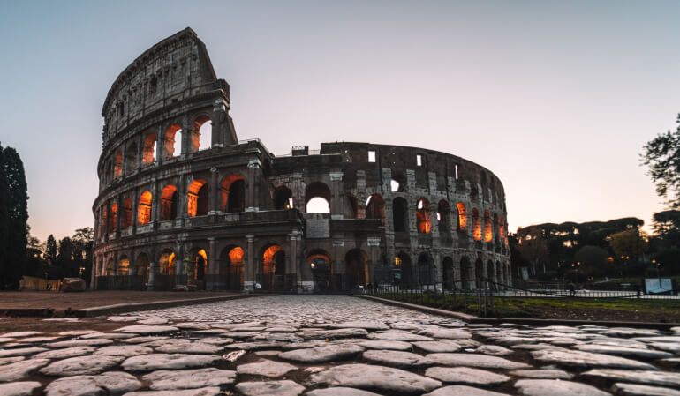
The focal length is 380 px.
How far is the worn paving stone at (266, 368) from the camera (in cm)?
222.6
